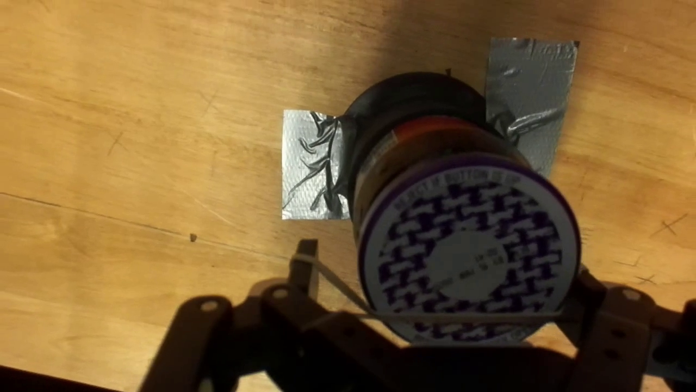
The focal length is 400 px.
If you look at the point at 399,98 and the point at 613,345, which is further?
the point at 399,98

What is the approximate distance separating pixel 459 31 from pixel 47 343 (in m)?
0.36

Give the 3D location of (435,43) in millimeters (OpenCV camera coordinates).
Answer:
(48, -86, 222)

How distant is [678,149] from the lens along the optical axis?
236 millimetres

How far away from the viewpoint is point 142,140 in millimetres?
246

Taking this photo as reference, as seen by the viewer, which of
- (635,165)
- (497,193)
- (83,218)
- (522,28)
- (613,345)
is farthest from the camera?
(83,218)

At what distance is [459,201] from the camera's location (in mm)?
113

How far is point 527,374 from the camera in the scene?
0.278 feet

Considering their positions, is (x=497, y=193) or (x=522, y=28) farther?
(x=522, y=28)

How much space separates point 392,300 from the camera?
0.12 m

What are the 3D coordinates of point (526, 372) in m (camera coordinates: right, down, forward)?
(0.038, 0.037, 0.085)

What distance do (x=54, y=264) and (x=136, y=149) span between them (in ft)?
0.35

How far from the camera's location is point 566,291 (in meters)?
0.12

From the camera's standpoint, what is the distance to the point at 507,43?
0.22 meters

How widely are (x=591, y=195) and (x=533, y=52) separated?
0.314 feet

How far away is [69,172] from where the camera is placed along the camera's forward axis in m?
0.25

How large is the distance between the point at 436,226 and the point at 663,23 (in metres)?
0.20

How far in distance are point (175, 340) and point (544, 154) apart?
223mm

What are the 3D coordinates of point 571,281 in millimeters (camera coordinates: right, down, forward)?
(67, 25, 120)

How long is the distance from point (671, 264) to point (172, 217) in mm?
327

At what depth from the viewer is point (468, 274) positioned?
0.12 meters

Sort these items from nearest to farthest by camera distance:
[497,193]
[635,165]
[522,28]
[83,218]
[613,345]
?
[613,345] → [497,193] → [522,28] → [635,165] → [83,218]
